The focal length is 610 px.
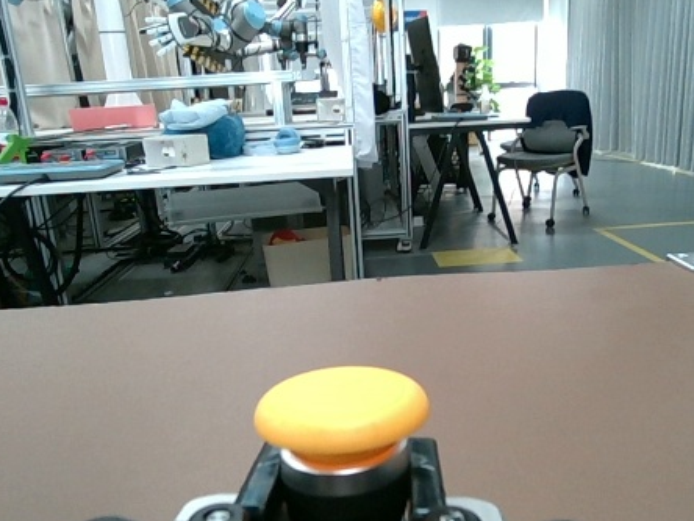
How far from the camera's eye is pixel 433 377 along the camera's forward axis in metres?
0.38

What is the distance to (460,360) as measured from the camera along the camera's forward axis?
1.313 ft

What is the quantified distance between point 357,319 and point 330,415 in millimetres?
363

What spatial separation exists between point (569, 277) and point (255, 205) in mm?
1764

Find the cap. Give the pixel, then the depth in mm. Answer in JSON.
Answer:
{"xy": [343, 409], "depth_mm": 121}

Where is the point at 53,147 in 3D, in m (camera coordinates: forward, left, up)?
(2.152, 1.007, 0.388)

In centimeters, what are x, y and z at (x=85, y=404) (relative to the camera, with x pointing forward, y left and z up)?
(38.4, 16.1, -8.9)

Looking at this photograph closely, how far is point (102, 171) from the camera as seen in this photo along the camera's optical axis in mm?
1709

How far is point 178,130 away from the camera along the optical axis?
200.2cm

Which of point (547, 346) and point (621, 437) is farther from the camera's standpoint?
point (547, 346)

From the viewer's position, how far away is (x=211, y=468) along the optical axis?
12.10 inches

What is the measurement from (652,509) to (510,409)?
0.10 m

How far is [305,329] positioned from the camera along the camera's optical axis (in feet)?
1.55

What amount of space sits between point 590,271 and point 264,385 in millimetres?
332

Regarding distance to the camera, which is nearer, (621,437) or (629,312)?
(621,437)

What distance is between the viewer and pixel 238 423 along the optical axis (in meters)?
0.35

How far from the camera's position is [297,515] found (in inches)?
4.91

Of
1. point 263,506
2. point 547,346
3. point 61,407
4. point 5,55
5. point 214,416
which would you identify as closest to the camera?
point 263,506
